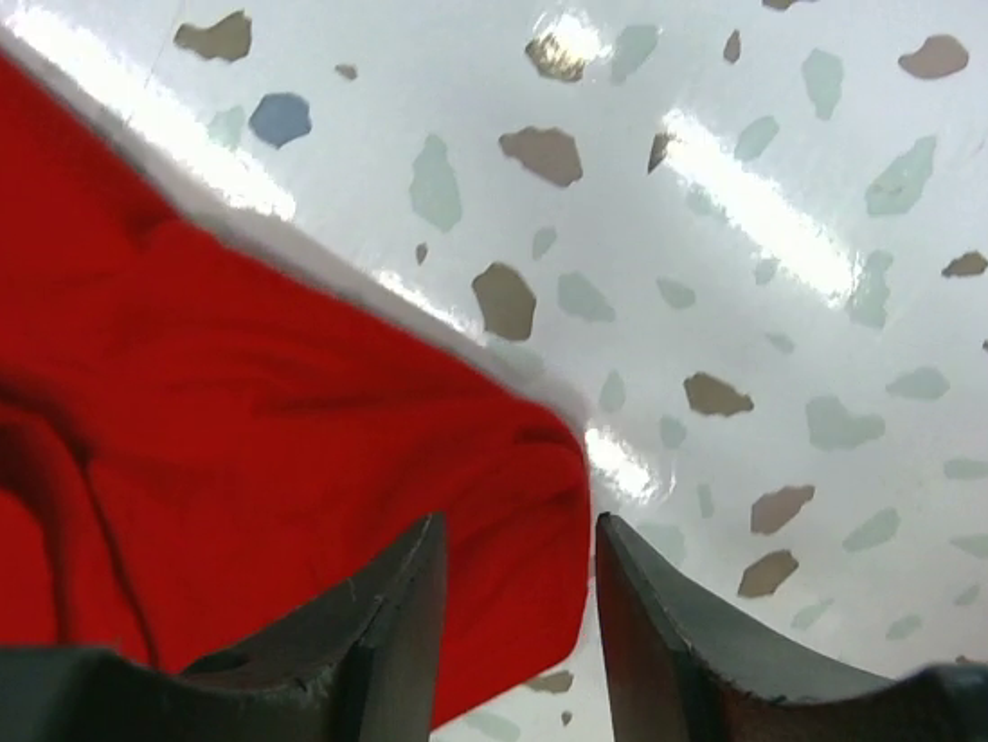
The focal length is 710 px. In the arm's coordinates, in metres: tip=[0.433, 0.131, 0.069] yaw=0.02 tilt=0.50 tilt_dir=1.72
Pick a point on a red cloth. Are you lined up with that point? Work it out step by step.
Red cloth: pixel (184, 440)
Spot straight below the gripper: (531, 453)
Error right in the image ≈ -0.102 m
Error up in the image ≈ -0.003 m
Image right, in the arm's axes = (cos(yaw), sin(yaw)) = (cos(0.02), sin(0.02)) = (1.000, 0.020)
Image up, in the arm's axes = (-sin(yaw), cos(yaw)) = (-0.020, 1.000)
Move = error right · image right + error up · image up = -0.102 · (1.000, 0.020) + (-0.003) · (-0.020, 1.000) = (-0.102, -0.005) m
Target = tip + move = (0.433, 0.131) + (-0.102, -0.005) = (0.331, 0.126) m
Length of the move = √((-0.102)² + (-0.005)²) = 0.102 m
Lined up (within 0.02 m)? 0.102 ≥ 0.02, so no
